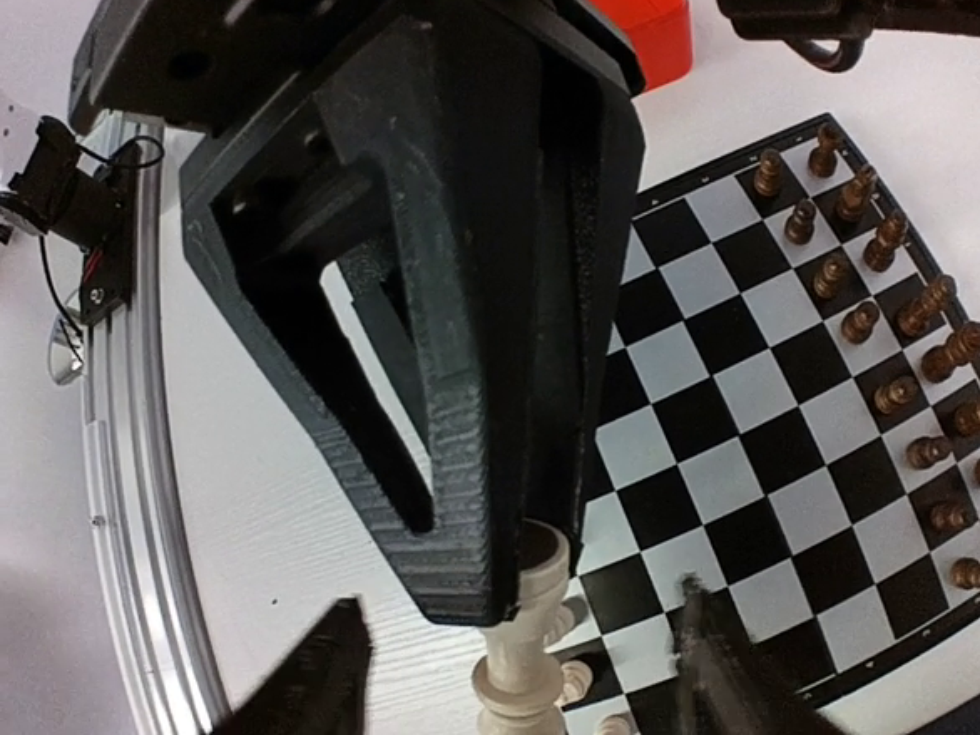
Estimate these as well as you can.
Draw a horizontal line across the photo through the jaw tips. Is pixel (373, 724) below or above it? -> below
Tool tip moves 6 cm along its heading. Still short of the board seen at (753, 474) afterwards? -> yes
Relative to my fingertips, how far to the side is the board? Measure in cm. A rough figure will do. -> right: 11
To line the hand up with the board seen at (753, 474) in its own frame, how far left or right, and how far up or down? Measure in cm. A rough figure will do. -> right: 11; down: 8
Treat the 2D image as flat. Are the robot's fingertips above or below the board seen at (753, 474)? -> below
